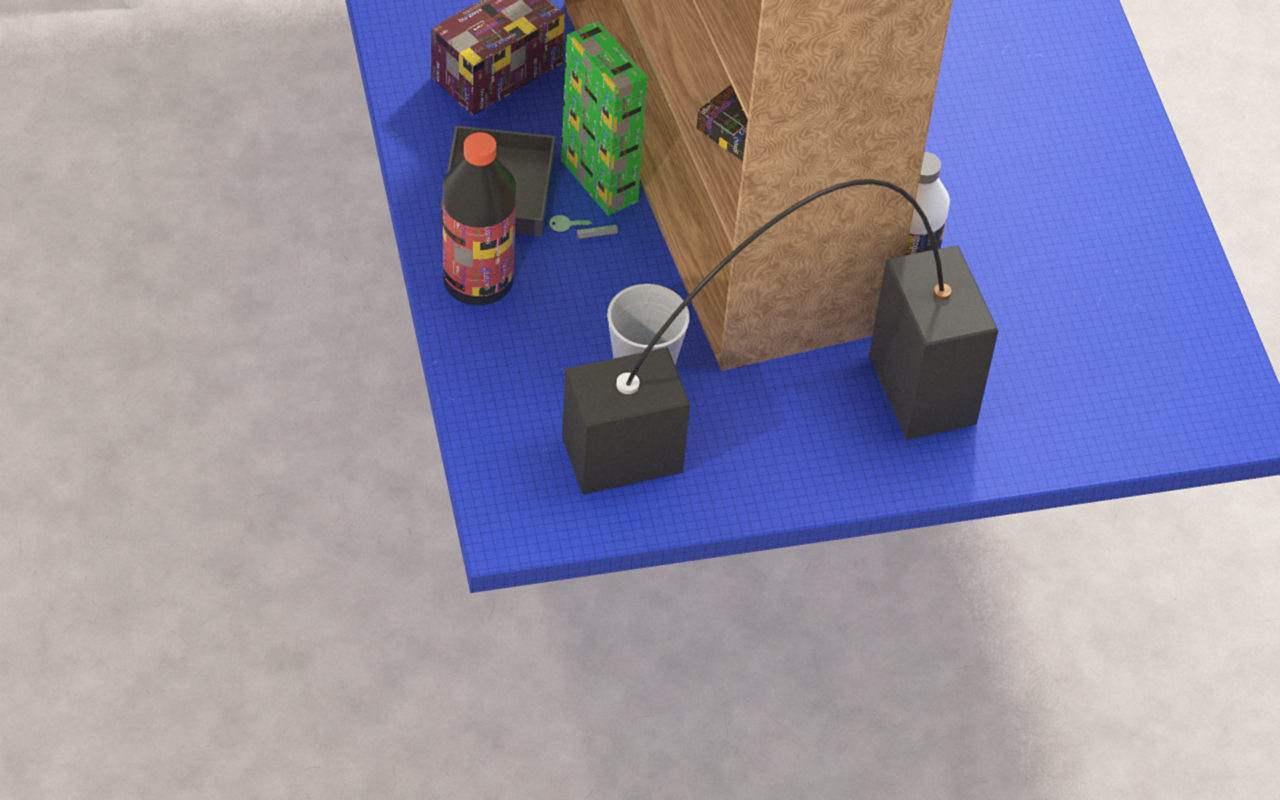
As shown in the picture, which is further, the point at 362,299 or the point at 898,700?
the point at 362,299

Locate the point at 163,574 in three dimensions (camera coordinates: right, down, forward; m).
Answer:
(-0.583, 0.213, 3.765)

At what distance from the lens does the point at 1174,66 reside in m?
4.373

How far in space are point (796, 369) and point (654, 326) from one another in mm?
146

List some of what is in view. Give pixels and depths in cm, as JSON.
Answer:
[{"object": "bottle", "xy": [479, 225], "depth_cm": 292.9}]

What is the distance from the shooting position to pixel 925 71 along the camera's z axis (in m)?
2.730

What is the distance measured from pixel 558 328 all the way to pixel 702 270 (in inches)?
6.33

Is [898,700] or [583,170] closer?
[583,170]

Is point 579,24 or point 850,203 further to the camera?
point 579,24

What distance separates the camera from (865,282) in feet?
9.689

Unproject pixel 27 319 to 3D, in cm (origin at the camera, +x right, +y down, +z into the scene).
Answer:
(-79.4, -10.4, 399.3)

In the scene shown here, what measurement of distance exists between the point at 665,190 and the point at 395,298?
98.9cm

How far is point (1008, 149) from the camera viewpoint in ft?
10.456

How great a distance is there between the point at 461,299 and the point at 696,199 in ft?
0.890

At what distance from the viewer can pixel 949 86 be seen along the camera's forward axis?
3.237 m

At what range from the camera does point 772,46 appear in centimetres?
263.7

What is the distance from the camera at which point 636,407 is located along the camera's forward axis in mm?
2821

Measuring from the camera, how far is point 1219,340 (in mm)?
3047
